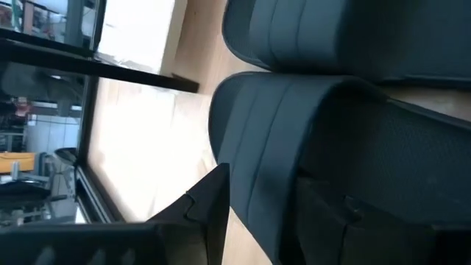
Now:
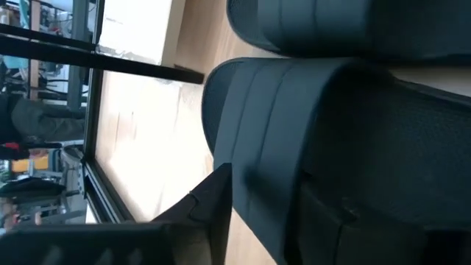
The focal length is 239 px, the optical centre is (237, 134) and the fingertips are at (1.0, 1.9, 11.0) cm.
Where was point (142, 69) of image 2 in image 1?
[139, 77]
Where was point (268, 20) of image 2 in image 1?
[258, 40]
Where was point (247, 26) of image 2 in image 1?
[240, 45]
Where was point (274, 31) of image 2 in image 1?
[263, 50]
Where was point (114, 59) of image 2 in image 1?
[112, 67]
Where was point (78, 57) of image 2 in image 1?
[75, 63]
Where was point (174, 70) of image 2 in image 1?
[171, 79]
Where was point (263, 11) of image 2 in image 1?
[254, 32]
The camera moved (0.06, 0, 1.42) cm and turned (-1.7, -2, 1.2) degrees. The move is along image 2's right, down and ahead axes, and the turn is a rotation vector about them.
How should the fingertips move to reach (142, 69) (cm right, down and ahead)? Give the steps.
Match in image 1: (139, 77)
Lens distortion: small
Corrected for the turn = (139, 77) rotated by (1.7, 2, -1.2) degrees = (147, 72)
Shift in x = 147 - 142 = 5 px, too small to triangulate
Depth ≈ 18.8 cm
Right of the camera = (x - centre x) × depth / focal length = (142 - 237) × 18.8 / 239 = -7.5 cm
Down from the camera = (y - centre y) × depth / focal length = (69 - 134) × 18.8 / 239 = -5.1 cm
Offset = (right, down, depth) - fingertips = (-7.5, -5.1, 18.8) - (1.0, 1.9, 11.0) = (-8.5, -7.0, 7.8) cm
Would closing now pinch that exact spot? no
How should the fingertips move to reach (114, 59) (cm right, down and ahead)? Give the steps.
Match in image 1: (112, 67)
Lens distortion: small
Corrected for the turn = (112, 67) rotated by (1.7, 2, -1.2) degrees = (120, 63)
Shift in x = 120 - 114 = 6 px, too small to triangulate
Depth ≈ 17.4 cm
Right of the camera = (x - centre x) × depth / focal length = (114 - 237) × 17.4 / 239 = -9.0 cm
Down from the camera = (y - centre y) × depth / focal length = (59 - 134) × 17.4 / 239 = -5.5 cm
Offset = (right, down, depth) - fingertips = (-9.0, -5.5, 17.4) - (1.0, 1.9, 11.0) = (-10.0, -7.4, 6.4) cm
Would closing now pinch that exact spot? no
